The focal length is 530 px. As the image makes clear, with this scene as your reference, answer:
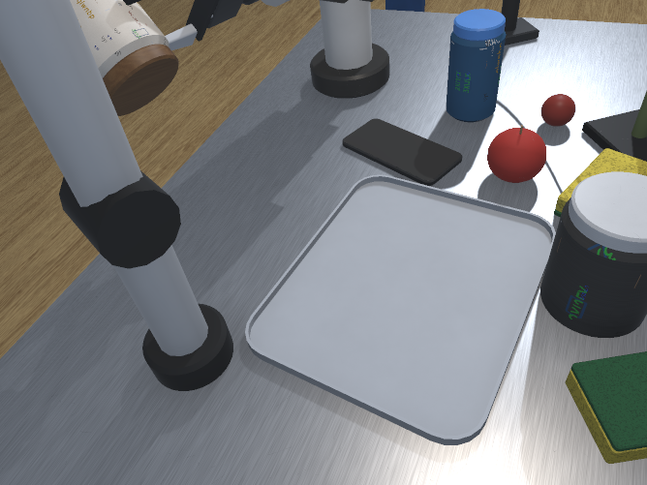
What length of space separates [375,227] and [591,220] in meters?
0.234

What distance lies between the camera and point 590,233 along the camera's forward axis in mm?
399

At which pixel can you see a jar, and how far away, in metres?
(613, 253), 0.394 metres

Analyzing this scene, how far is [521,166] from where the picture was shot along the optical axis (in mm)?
579

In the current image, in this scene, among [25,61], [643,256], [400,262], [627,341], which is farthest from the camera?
[400,262]

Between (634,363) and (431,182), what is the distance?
0.289m

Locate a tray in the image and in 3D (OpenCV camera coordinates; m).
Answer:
(408, 304), at (0.081, 0.059, 0.506)

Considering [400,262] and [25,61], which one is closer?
[25,61]

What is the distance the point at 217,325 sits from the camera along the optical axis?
472 mm

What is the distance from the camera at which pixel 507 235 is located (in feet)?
1.822

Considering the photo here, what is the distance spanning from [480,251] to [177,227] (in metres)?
0.318

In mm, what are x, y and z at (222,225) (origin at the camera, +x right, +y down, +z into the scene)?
(-119, -20, 619)

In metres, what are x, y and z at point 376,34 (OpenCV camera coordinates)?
(0.092, -0.364, 0.927)

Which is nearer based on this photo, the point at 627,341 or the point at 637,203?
the point at 637,203

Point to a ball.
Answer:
(558,109)

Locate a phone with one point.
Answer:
(403, 151)

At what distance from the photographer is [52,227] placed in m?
1.961

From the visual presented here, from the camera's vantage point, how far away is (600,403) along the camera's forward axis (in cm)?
39.4

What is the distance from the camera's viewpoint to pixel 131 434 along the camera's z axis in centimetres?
44.5

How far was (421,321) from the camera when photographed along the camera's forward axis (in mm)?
491

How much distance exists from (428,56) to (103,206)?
66.6 cm
